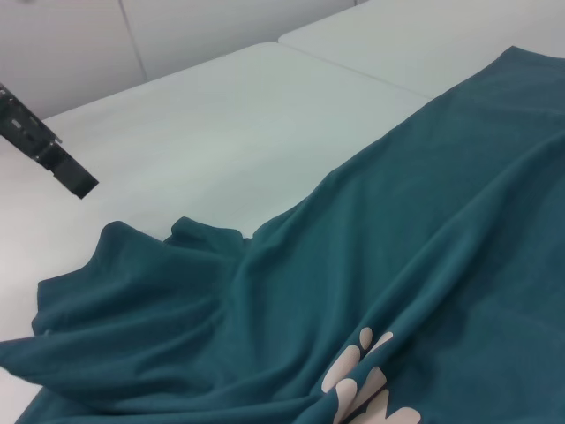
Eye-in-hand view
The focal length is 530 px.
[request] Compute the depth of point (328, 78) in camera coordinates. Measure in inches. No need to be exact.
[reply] 28
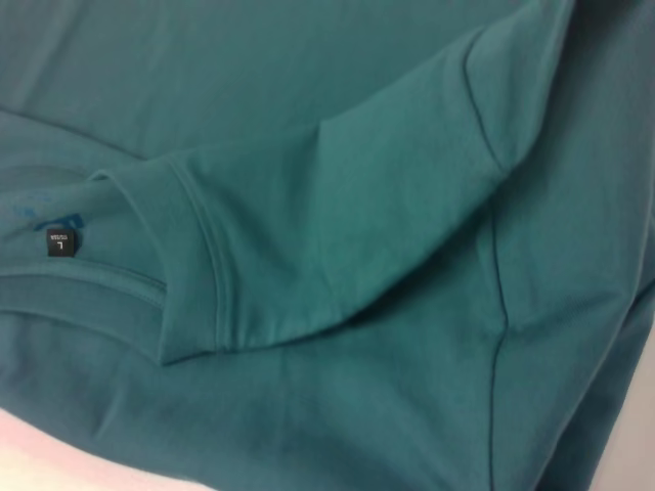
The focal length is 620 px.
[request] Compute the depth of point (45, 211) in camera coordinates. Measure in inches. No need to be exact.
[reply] 12
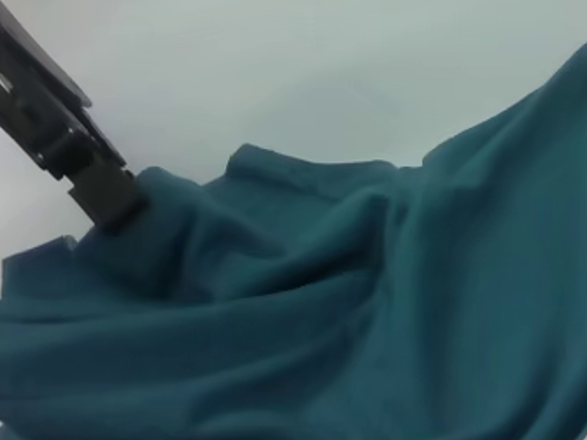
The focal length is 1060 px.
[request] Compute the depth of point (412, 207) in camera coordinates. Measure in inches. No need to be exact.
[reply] 15
